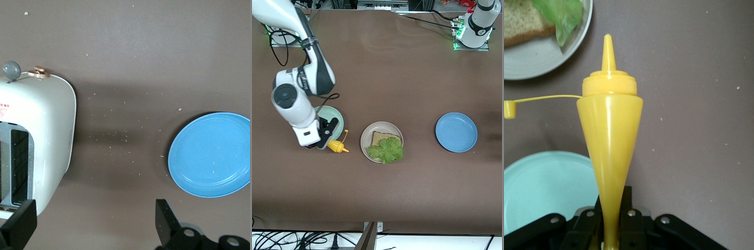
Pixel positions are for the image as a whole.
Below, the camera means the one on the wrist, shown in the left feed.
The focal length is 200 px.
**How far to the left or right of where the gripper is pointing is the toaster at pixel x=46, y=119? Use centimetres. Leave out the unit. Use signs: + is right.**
-7.5

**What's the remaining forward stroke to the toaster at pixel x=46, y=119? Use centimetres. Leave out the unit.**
11.3

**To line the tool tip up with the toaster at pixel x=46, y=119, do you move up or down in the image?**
up

